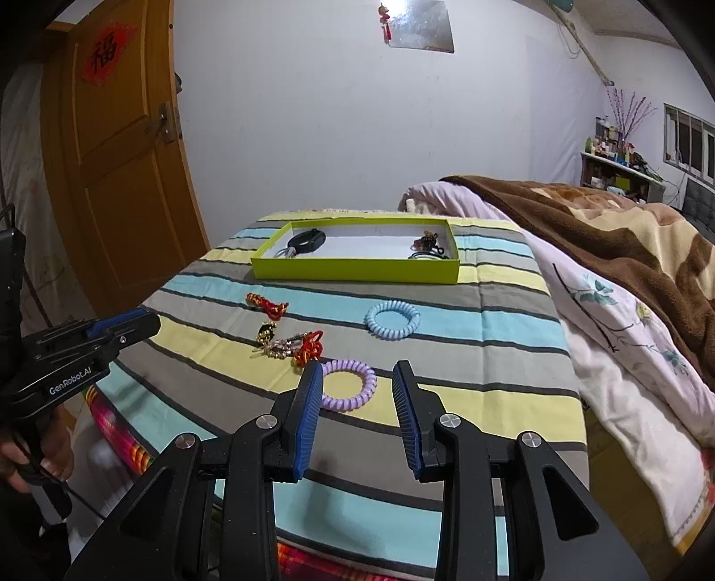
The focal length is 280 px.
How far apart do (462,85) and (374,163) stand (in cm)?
73.8

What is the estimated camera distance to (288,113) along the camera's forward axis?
1.104 m

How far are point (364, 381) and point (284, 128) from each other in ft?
4.441

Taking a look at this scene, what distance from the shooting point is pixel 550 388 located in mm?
182

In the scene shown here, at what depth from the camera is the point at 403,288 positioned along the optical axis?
12.86 inches

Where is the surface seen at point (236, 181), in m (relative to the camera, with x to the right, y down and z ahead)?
(-0.623, -0.621, 1.247)

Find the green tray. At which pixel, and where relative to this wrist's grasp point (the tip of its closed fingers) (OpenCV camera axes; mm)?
[358,269], offset (2, -74, 205)

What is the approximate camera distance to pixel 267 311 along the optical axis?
0.309 m

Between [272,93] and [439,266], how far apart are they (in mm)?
1308

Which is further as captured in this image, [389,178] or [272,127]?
[389,178]

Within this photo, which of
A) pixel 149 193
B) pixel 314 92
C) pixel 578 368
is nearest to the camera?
pixel 578 368

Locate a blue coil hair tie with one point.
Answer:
(392, 319)

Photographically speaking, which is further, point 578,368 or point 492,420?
point 578,368

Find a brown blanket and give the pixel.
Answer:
(626,232)

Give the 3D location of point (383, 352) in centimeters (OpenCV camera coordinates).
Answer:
(2.6, 4.7, 24.7)

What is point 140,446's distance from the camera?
159 mm

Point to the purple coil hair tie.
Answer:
(349, 385)

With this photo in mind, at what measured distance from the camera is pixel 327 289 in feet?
1.117

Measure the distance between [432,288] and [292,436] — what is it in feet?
0.908

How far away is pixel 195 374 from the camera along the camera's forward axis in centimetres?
23.5

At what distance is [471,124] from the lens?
1.264 meters

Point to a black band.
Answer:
[306, 240]
